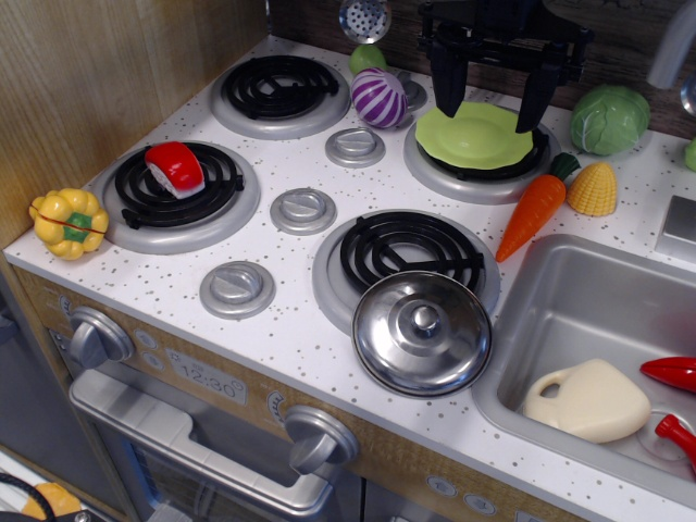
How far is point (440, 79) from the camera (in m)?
0.413
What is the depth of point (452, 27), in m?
0.400
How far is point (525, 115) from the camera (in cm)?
40.6
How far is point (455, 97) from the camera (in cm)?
43.3
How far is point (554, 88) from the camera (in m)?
0.386
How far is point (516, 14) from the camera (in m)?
0.365
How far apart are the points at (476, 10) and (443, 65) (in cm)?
4.0
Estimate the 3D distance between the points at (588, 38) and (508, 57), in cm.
4.7
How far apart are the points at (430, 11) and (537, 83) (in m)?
0.077
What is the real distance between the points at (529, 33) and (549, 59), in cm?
2.0
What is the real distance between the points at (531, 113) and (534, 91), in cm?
1.6
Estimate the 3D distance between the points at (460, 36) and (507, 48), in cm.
3.0
